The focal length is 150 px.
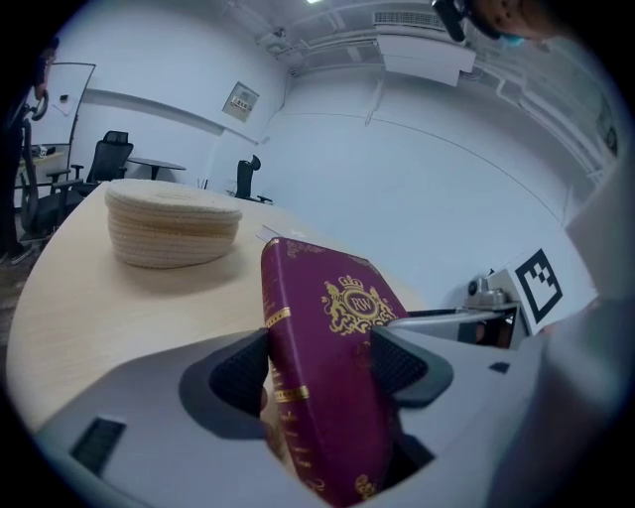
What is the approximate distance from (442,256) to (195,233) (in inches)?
67.07

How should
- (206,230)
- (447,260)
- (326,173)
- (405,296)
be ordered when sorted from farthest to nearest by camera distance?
(326,173) > (447,260) > (405,296) > (206,230)

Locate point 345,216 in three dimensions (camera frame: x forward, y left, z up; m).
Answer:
(1.655, -0.318, 0.449)

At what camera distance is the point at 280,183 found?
208.9cm

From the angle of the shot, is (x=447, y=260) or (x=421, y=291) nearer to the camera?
(x=447, y=260)

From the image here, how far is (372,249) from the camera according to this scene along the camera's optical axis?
5.064ft

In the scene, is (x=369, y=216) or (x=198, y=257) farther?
(x=369, y=216)

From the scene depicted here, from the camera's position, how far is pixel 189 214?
142mm

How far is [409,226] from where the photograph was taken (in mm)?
1334

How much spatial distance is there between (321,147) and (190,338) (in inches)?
86.97

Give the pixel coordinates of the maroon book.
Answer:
[332,367]

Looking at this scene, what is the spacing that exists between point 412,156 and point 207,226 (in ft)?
6.015

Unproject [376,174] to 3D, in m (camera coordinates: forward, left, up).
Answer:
(1.435, -0.632, 0.886)

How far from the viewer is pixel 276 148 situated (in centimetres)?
208.3

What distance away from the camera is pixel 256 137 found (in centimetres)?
209.7

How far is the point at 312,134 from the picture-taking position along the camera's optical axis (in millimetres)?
1758

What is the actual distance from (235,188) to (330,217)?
1954mm

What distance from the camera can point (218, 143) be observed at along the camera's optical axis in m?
1.756
